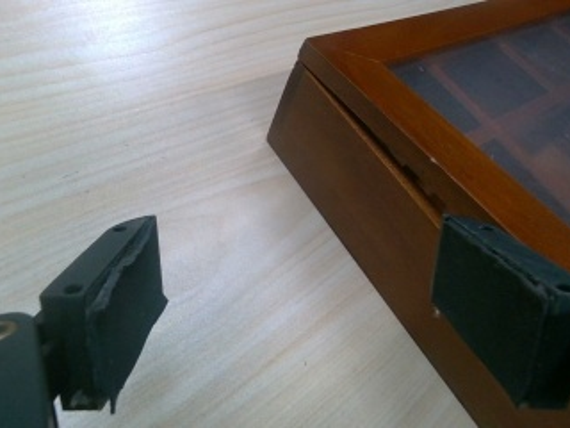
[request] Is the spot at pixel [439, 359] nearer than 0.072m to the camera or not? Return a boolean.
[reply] False
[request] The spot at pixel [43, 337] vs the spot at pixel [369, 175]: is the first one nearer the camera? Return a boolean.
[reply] True
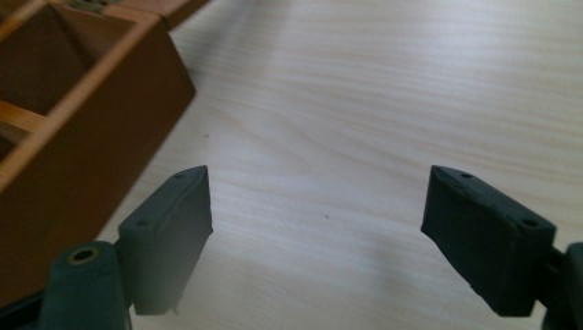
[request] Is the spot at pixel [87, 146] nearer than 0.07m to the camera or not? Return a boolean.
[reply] False
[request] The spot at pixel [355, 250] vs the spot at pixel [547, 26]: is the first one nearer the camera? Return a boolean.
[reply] True
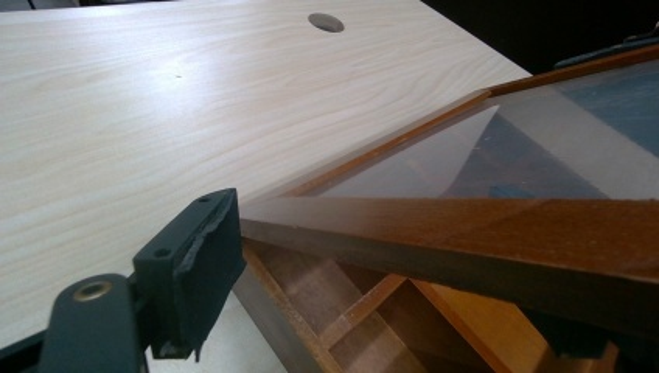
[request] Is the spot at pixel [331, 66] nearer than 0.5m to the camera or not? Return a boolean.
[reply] True
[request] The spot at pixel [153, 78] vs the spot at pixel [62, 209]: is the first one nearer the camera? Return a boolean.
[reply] False
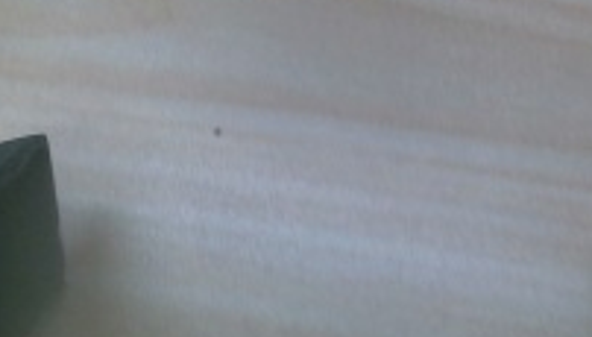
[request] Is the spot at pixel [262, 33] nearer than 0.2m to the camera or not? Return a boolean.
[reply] True
